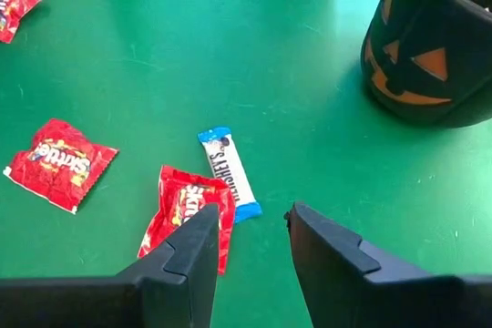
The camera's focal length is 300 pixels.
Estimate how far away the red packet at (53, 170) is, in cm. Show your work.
True size ≈ 6.9 cm
Edges: (37, 194), (80, 132)
Size in pixels = √((80 - 37)² + (194 - 132)²) = 75 px
Depth = focal length × true size / size in pixels = 300 × 6.9 / 75 = 27.6 cm
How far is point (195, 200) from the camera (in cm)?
25.1
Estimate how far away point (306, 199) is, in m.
0.274
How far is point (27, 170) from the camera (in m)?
0.270
